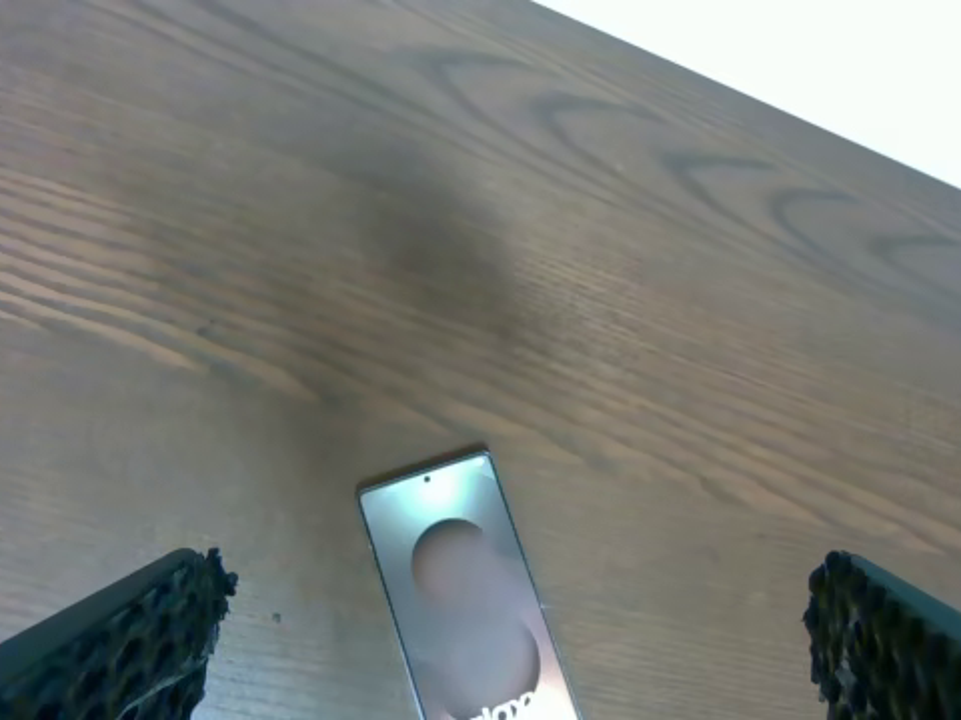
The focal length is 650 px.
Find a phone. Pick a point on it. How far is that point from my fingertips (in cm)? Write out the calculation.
Where the fingertips would meet: at (513, 590), depth ≈ 9.5 cm
Phone: at (485, 671), depth ≈ 33.3 cm
Ahead = object depth − fingertip depth = 33.3 − 9.5 = 23.8 cm
Right of the fingertips ≈ -1.7 cm
Down from the fingertips ≈ 12.6 cm
Total distance = √(ahead² + right² + down²) = √(23.8² + (-1.7)² + 12.6²) = 27.0 cm
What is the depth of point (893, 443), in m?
0.48
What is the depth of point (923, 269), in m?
0.56
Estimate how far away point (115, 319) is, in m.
0.33
